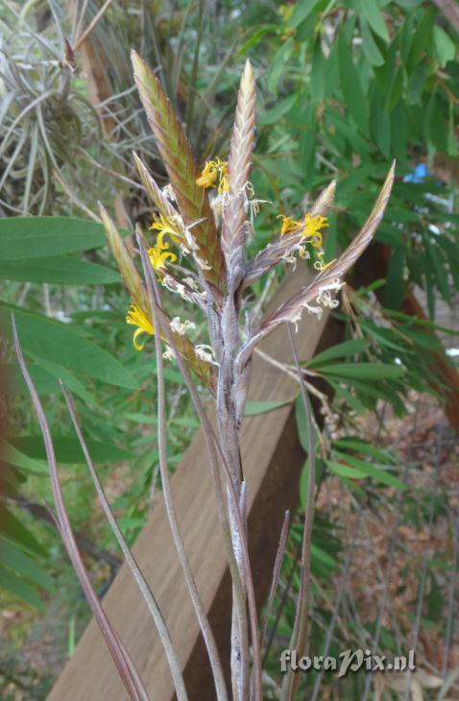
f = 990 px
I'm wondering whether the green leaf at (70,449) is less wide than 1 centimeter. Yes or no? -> No
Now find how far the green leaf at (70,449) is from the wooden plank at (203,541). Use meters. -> 0.166 meters
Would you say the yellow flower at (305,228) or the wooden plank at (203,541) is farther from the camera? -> The wooden plank
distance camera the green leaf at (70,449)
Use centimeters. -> 84.4 centimeters
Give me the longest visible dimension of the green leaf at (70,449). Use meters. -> 0.101 meters
